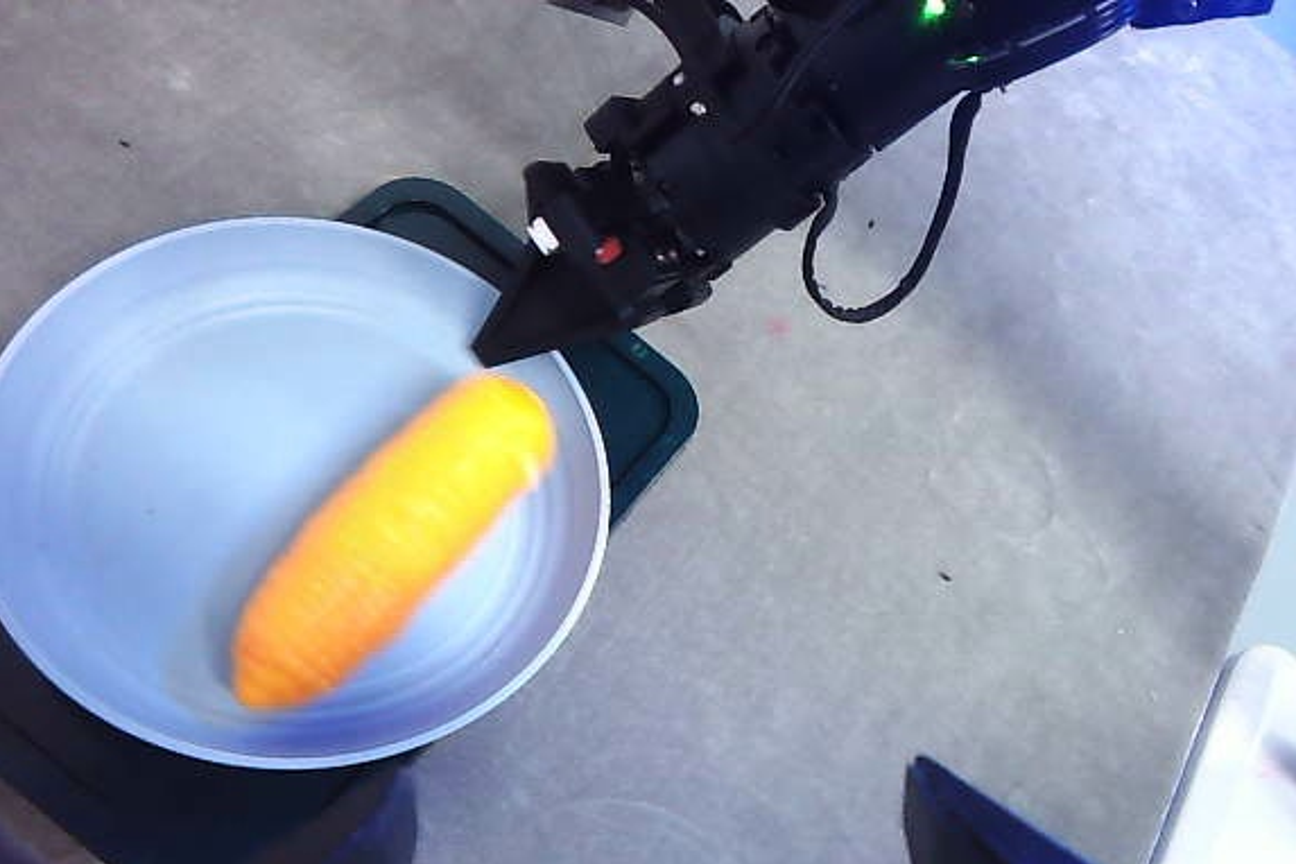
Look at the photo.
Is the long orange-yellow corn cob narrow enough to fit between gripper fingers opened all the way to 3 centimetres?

No.

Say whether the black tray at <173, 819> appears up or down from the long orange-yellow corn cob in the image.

down

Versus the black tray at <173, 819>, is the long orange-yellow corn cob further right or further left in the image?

right

